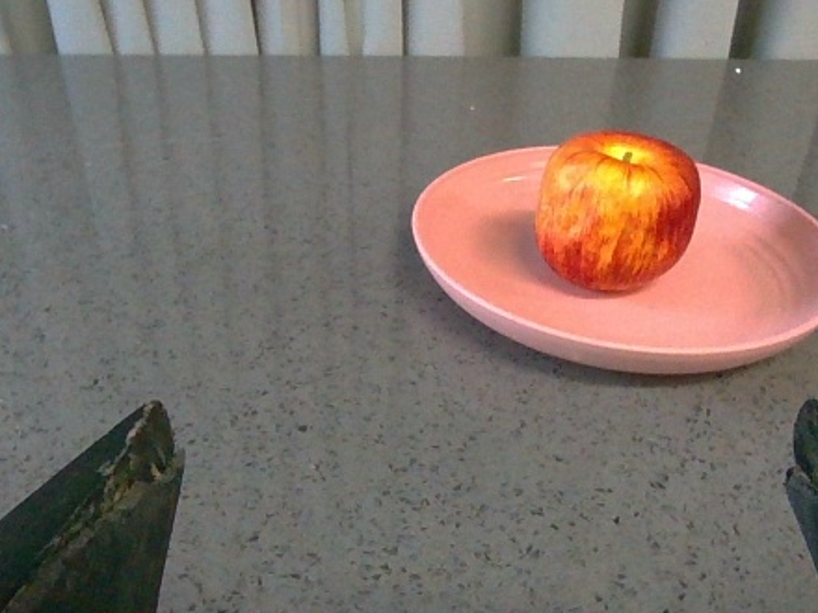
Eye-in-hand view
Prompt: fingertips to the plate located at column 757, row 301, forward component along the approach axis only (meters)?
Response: Roughly 0.200 m.

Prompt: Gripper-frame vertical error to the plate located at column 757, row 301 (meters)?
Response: Down 0.115 m.

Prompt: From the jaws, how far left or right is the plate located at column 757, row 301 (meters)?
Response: Right 0.151 m.

